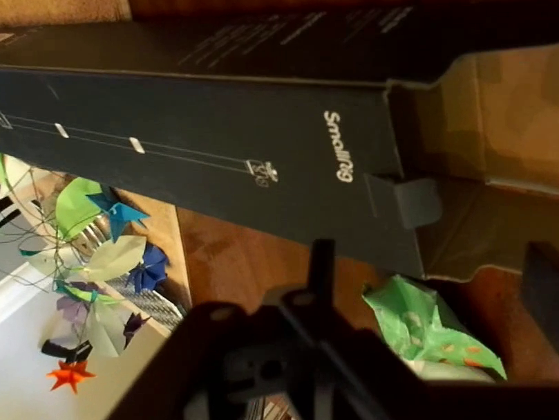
- the spot at [85, 131] depth (from camera) (centimetres): 31.2
- camera depth of the black box at [276, 125] (centimetres): 19.4
- camera-to-spot at [164, 235] distance (centimetres): 56.5
- less depth (the spot at [501, 192] vs the spot at [205, 195]): spot at [501, 192]
- depth at the spot at [434, 258] (centimetres): 20.1
- measured depth of the spot at [480, 187] (centimetres): 22.7
